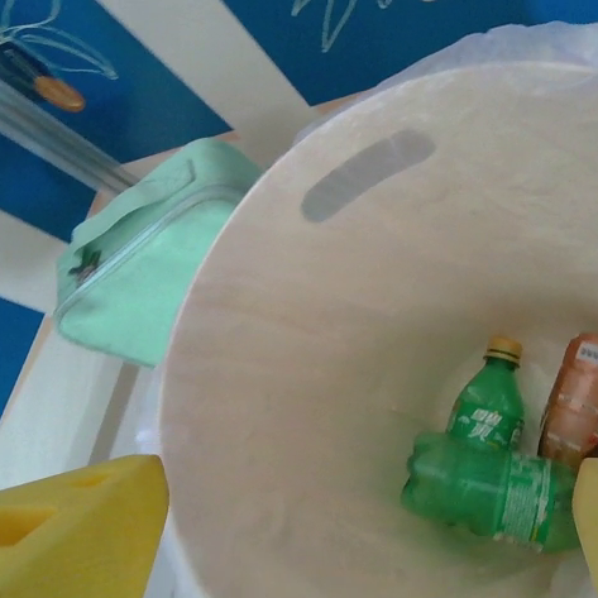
After rotating the image 360 degrees, does the yellow-capped green bottle at <487, 410> appear to the left of the orange-labelled bottle at <588, 398>?
Answer:
yes
For someone standing behind the camera and facing the same way, is the yellow-capped green bottle at <487, 410> to their right or left of the orange-labelled bottle at <588, 398>?
Answer:
left
